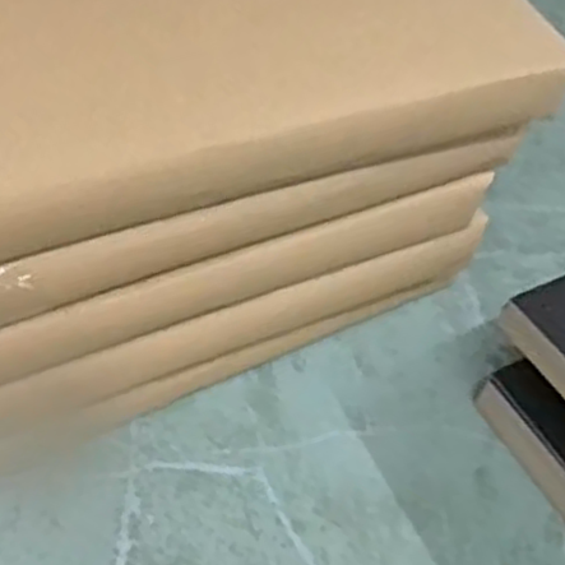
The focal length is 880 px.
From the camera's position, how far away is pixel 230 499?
1.769 feet

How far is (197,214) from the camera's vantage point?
462 mm

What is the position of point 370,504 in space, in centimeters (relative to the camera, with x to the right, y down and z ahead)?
(5.4, 13.9, 55.8)

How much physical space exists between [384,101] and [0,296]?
0.731ft

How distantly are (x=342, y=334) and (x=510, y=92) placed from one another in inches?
8.12

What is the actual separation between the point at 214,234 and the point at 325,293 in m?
0.12

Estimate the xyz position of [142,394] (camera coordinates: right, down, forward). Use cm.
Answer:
(-8.8, 7.1, 54.7)

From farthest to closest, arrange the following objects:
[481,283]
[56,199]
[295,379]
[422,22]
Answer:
[481,283] → [295,379] → [422,22] → [56,199]

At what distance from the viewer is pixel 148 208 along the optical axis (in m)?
0.44

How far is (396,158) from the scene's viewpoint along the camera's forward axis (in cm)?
50.7

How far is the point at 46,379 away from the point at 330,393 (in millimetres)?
201

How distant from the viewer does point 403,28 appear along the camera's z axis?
519mm

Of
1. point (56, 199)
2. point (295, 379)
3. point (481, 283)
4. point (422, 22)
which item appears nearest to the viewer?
point (56, 199)

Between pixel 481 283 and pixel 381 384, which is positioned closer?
pixel 381 384

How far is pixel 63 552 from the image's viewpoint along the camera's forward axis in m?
0.50

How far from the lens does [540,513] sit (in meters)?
0.57

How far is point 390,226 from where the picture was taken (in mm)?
555

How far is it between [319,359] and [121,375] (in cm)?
15.2

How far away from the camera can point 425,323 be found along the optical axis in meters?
0.65

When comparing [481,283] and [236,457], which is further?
[481,283]

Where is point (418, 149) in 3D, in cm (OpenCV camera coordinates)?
(7.6, -7.5, 51.1)

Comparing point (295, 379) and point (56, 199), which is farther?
point (295, 379)

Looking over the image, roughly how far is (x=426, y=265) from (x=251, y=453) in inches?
6.80
